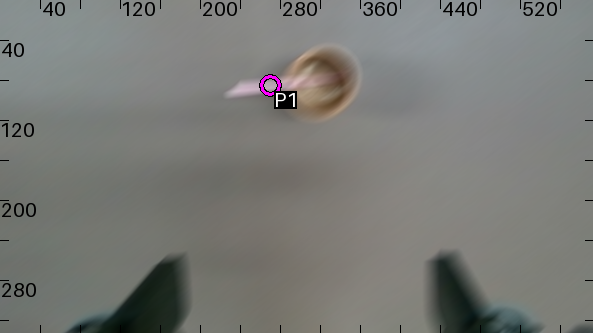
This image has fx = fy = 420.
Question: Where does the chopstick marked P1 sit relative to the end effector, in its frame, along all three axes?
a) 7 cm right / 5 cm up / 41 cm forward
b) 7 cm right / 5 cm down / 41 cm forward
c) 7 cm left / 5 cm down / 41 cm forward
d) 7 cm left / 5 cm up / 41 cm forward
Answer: d)

